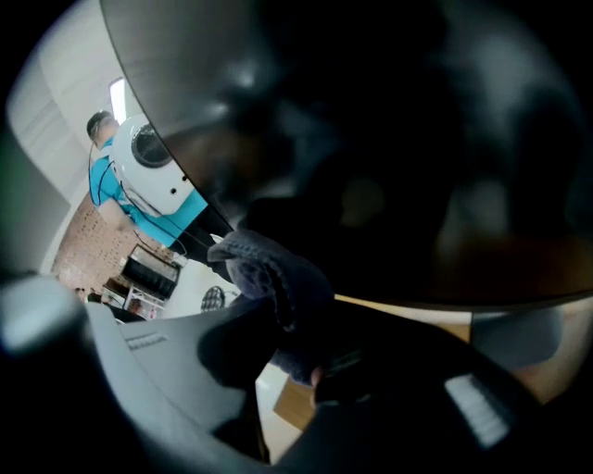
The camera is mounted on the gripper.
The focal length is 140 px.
Operator: What's the camera depth reading for pixel x=206, y=300?
1. 165.6 cm
2. 73.3 cm
3. 48.8 cm
4. 110.2 cm
Robot: 4
Operator: What depth does the camera see pixel x=212, y=297 at?
1. 523.3 cm
2. 108.6 cm
3. 238.3 cm
Robot: 2
Operator: Give me the depth of pixel x=221, y=298.
1. 151.0 cm
2. 72.9 cm
3. 104.9 cm
Robot: 3
Operator: Compute the norm of the vector from pixel x=221, y=298 to pixel x=206, y=300.
1. 22.8 cm
2. 49.1 cm
Robot: 1
